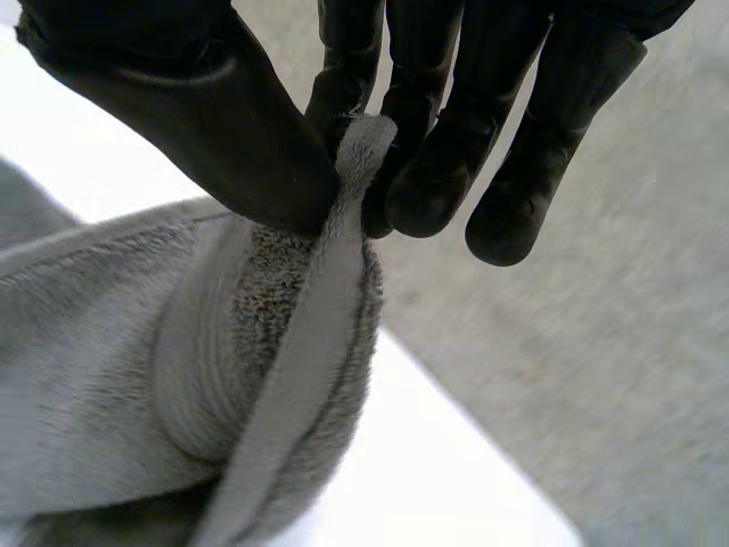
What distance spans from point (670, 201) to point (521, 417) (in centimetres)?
36.5

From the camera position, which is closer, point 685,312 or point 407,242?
point 685,312

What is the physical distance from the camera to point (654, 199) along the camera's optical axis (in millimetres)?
578

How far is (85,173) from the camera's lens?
594 mm

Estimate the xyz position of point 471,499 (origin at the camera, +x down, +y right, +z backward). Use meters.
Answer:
(0.312, 0.150, -0.605)

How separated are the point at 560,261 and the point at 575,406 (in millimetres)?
210

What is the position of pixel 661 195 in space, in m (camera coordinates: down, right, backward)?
(-0.096, 0.388, -0.574)

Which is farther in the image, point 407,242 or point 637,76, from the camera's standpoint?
point 407,242

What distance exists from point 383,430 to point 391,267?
0.263 meters

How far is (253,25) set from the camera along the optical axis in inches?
32.00

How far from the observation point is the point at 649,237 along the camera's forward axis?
1.918 feet

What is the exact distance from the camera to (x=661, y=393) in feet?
1.946

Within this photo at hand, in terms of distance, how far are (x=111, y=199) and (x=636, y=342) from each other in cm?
73.1

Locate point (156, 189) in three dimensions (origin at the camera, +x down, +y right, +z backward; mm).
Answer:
(-119, -303, -664)

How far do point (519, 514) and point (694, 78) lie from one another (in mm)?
615

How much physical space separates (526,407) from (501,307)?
0.156 meters

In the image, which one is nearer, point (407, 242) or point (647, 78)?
point (647, 78)

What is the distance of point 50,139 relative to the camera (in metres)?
0.595

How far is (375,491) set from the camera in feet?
1.752

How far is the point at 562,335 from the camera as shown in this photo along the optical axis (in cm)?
64.1

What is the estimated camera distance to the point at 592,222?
0.613 meters
